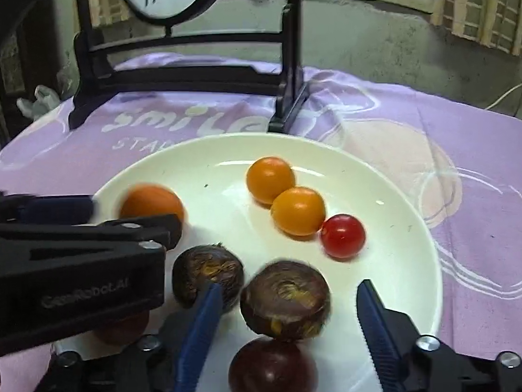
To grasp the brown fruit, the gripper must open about 0.041 metres.
